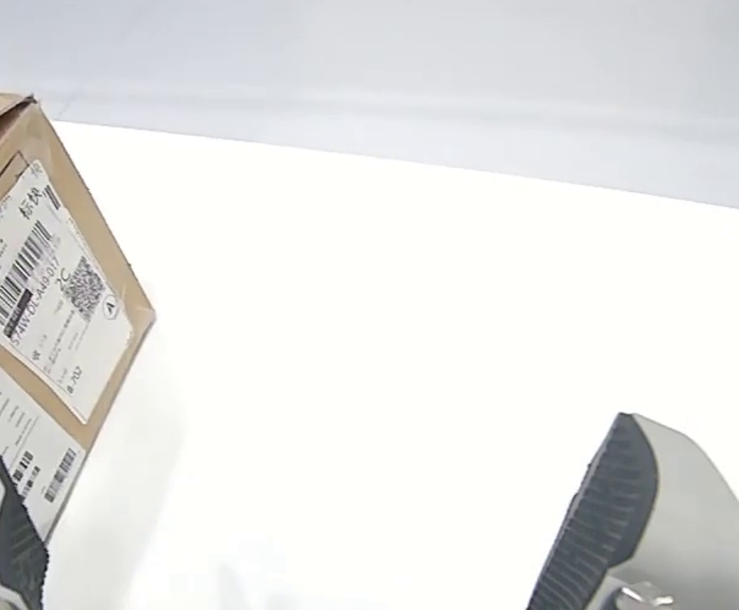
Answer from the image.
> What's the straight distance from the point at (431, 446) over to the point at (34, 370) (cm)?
Roughly 22.0 cm
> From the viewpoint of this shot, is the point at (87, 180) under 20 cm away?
No
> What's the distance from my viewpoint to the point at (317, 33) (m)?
Roughly 1.805 m
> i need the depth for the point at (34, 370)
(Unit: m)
Roughly 0.298 m
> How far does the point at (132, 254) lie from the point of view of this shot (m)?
Roughly 0.443 m
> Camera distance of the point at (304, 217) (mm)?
Roughly 452 mm
